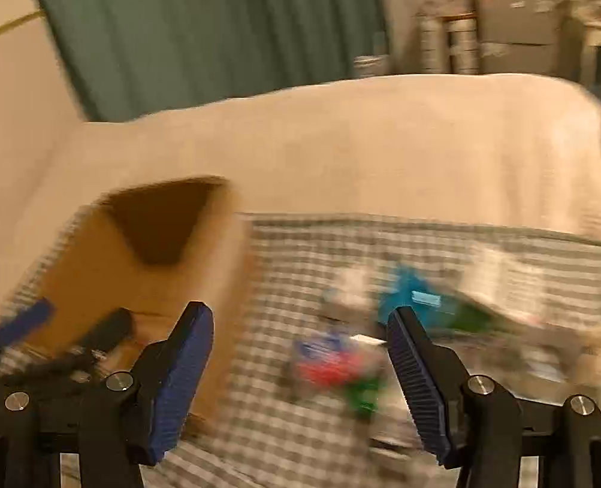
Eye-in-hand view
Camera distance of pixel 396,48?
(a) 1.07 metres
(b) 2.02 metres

b

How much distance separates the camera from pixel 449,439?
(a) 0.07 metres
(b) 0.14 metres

a

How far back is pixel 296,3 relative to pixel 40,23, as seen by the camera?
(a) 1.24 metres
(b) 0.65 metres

a

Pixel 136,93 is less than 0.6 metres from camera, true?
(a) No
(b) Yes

a

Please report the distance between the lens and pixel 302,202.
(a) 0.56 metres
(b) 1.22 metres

a

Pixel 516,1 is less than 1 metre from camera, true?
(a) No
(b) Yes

a

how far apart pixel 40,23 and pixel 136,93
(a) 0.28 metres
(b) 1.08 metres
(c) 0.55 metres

c

